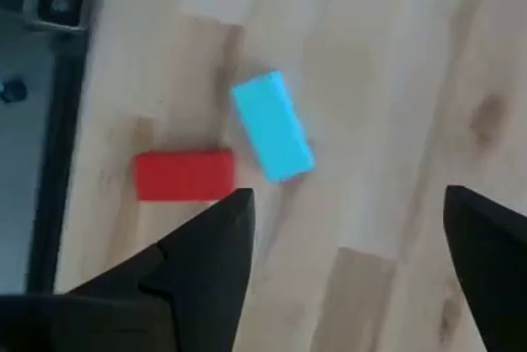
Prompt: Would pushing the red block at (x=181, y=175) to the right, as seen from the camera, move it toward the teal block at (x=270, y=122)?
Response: yes

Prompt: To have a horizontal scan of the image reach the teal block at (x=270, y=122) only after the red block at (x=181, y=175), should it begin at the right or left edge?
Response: left

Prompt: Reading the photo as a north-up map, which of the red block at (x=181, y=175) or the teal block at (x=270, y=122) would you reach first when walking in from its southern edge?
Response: the red block

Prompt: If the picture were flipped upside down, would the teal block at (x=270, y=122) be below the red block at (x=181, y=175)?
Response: yes

